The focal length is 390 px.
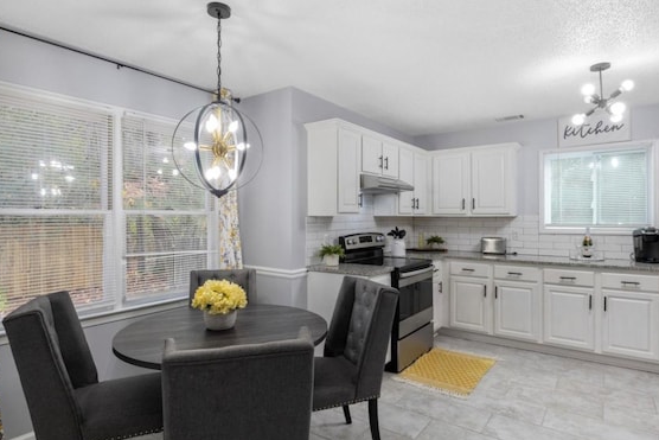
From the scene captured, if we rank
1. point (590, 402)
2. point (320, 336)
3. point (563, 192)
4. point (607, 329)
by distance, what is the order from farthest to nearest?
point (563, 192) > point (607, 329) > point (590, 402) > point (320, 336)

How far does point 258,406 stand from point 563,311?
3.58m

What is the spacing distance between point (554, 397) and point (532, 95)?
2629 millimetres

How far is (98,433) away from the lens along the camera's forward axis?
5.64 feet

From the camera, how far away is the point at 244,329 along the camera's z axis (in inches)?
84.1

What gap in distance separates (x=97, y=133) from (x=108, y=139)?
0.08 meters

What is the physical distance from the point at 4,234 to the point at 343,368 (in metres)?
2.21

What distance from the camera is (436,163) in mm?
4970

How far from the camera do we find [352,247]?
13.1 ft

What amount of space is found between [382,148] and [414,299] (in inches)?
61.5

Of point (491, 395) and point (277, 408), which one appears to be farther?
point (491, 395)

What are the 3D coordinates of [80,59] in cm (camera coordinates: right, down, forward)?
(-172, -110, 270)

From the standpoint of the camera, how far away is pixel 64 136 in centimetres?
264

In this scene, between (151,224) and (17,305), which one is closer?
(17,305)

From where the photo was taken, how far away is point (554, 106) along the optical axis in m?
3.93

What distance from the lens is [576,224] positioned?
435 centimetres

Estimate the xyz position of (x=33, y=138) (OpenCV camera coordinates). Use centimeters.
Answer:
(-189, -52, 250)

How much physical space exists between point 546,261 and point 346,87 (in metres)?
2.62

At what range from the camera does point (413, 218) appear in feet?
17.8

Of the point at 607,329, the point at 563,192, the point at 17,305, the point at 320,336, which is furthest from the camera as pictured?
the point at 563,192

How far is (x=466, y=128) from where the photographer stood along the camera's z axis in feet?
16.1

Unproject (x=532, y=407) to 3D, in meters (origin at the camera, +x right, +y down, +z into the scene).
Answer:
(1.49, 1.37, 2.80)

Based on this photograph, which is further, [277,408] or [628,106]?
[628,106]
